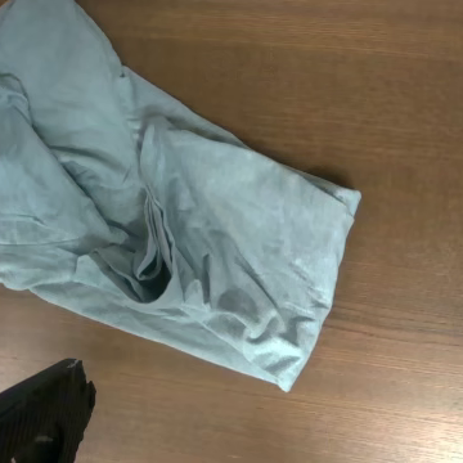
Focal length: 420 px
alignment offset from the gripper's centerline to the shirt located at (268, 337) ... 12 mm left, then 166 mm down
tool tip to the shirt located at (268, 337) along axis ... 223 mm
